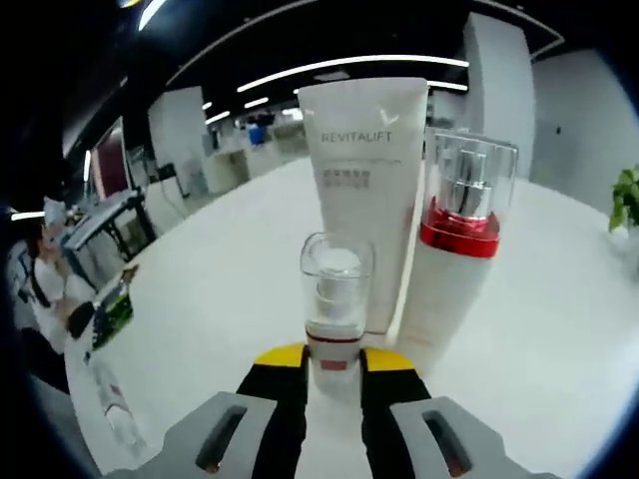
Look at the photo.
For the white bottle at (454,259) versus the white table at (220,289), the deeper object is the white table.
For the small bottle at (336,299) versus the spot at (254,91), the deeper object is the spot at (254,91).
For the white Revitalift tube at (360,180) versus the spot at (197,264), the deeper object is the spot at (197,264).
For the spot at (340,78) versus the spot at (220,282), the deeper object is the spot at (340,78).
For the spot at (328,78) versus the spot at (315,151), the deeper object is the spot at (328,78).
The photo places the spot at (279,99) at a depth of 354.9 centimeters.
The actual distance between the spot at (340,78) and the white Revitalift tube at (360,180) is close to 497.7 centimeters.
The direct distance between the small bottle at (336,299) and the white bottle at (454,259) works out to 5.2 centimeters.
